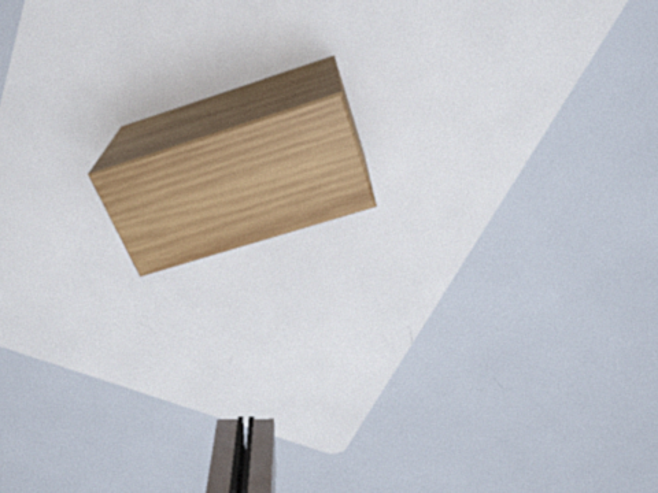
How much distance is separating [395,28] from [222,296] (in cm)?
17.8

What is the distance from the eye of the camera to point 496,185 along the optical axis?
1.247ft

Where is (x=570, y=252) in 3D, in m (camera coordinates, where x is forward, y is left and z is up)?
(0.402, -0.137, -0.004)

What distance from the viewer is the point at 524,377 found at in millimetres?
444

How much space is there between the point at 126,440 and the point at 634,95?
0.37 m

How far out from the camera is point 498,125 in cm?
36.4

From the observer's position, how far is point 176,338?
16.51 inches

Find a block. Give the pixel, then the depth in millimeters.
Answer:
(235, 169), 298 millimeters

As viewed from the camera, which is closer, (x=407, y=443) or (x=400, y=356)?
(x=400, y=356)

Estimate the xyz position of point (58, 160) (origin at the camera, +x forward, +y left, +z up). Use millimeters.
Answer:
(363, 143, 45)

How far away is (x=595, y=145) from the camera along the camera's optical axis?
0.37 meters

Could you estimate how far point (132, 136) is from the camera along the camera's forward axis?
0.33 m

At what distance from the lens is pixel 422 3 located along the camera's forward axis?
0.33 m

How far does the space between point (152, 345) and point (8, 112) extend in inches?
6.22

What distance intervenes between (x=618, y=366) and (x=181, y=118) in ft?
1.00

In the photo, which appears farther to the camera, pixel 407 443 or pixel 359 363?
pixel 407 443

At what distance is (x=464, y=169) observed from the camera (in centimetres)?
37.5
